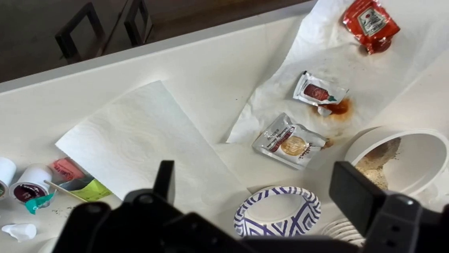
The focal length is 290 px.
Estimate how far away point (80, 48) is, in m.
0.478
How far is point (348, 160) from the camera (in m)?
0.435
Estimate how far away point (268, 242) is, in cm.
9.5
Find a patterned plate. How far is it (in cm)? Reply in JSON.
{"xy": [292, 226], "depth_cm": 54.8}
